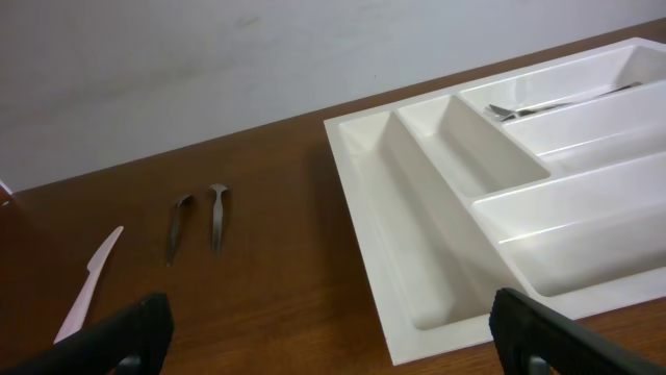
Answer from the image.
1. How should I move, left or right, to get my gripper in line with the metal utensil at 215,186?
left
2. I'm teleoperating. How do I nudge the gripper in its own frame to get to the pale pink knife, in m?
left: 0.257 meters, down: 0.192 meters and forward: 0.166 meters
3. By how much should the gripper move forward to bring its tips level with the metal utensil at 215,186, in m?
approximately 0.351 meters
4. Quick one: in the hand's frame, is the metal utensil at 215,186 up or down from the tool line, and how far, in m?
down: 0.132 meters
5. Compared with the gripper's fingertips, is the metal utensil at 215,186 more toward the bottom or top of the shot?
top
